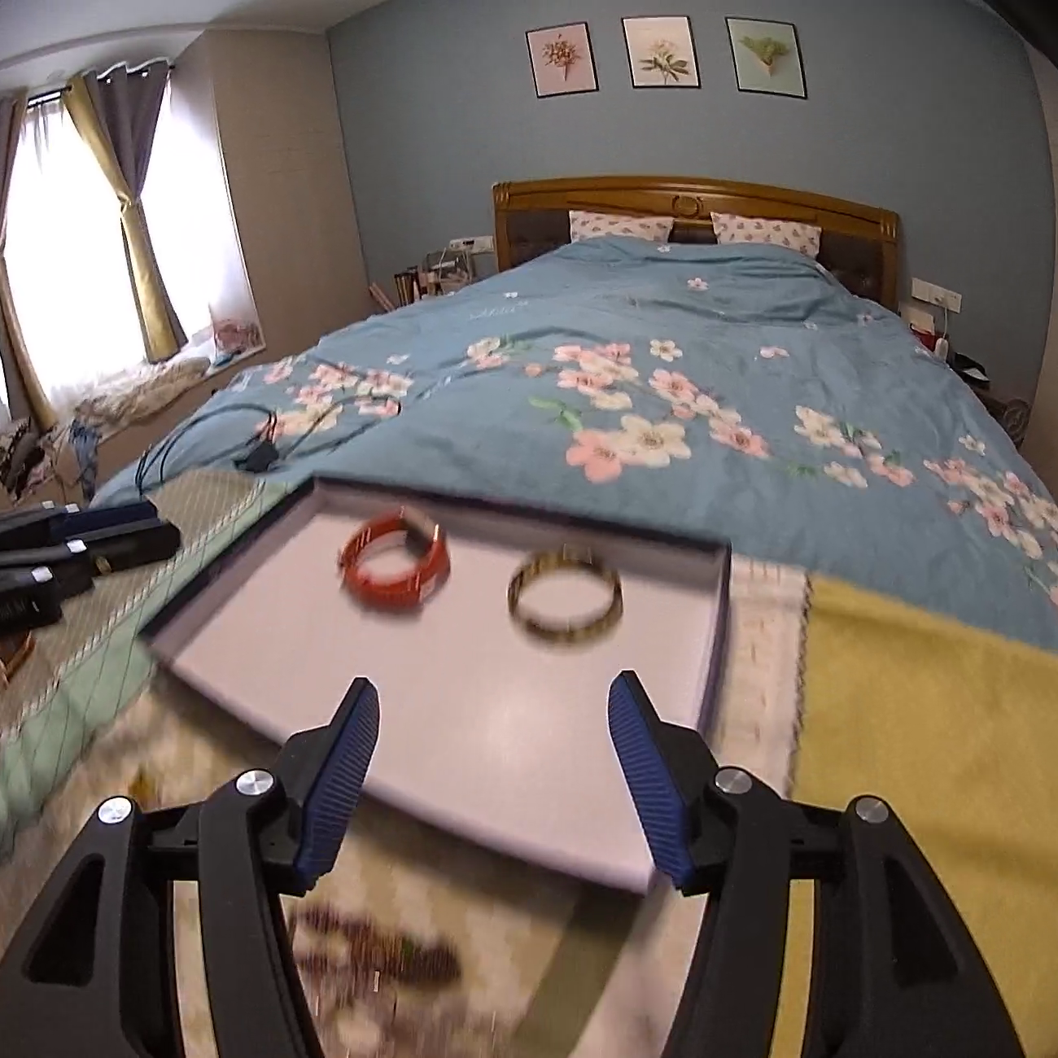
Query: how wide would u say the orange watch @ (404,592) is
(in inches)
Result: About 2.5 in.
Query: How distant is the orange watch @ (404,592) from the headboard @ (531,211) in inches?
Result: I'd say 89.2 in.
